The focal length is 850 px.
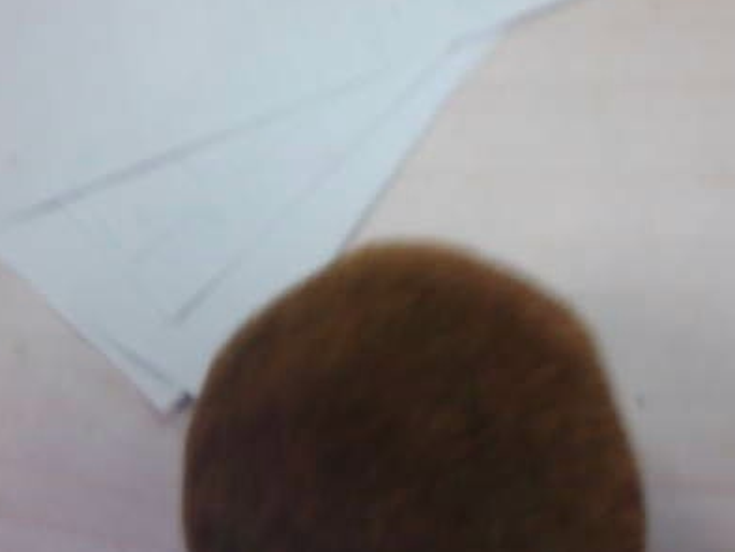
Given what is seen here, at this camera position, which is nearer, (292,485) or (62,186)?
(292,485)

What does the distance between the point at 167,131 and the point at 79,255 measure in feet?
0.10

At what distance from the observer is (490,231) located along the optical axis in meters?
0.15

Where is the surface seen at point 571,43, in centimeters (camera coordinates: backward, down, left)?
(-16.2, -4.5, -4.0)

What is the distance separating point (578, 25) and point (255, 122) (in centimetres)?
6.8

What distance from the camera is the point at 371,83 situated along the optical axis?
6.75 inches

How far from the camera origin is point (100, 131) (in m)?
0.19

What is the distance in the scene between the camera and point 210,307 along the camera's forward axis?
16.2 centimetres

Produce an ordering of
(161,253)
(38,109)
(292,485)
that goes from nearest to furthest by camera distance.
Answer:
1. (292,485)
2. (161,253)
3. (38,109)

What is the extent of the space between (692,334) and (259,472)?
2.79 inches

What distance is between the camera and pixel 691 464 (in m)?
0.13

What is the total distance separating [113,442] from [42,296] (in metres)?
0.04

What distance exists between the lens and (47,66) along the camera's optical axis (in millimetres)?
199

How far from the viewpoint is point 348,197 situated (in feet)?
0.53

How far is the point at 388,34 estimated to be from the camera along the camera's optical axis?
0.17m

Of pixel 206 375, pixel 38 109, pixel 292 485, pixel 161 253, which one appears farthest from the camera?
pixel 38 109

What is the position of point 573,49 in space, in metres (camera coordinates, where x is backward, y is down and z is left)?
(-0.161, -0.044, -0.040)

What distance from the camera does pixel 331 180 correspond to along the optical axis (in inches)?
6.50

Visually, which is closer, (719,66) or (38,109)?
(719,66)

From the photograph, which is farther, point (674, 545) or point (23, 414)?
point (23, 414)

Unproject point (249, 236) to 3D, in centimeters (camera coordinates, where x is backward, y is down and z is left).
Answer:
(-16.5, -0.8, 2.2)

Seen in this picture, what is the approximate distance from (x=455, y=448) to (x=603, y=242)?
0.05 m

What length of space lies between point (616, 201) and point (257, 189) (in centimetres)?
6.9
